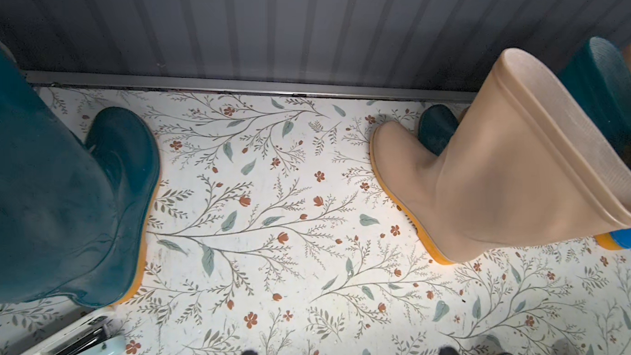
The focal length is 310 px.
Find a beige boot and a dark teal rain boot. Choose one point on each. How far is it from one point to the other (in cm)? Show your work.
Beige boot: at (527, 180), depth ~ 29.0 cm
Dark teal rain boot: at (28, 205), depth ~ 20.0 cm
Difference across the image ~ 38.0 cm
Depth difference = 29.0 - 20.0 = 9.0 cm
Distance = sqrt(difference across the image**2 + depth difference**2) = sqrt(38.0**2 + 9.0**2) = 39.1 cm
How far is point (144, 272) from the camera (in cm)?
37.3
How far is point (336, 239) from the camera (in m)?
0.447
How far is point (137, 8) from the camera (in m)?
0.404
